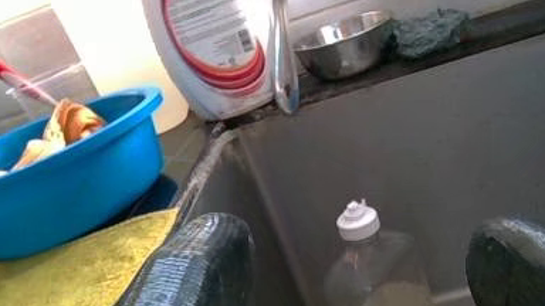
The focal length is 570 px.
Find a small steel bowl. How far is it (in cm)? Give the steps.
Pixel: (344, 48)
Edge pixels: (302, 63), (389, 33)
Span in the image = sqrt((389 - 302)^2 + (63 - 33)^2) = 92 px
Actual span ≈ 7.3 cm
Distance from the camera = focal length * actual span / span in the image = 570 * 7.3 / 92 = 45.2 cm
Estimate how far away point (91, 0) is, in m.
0.445
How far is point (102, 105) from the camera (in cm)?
42.6
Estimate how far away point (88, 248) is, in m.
0.314
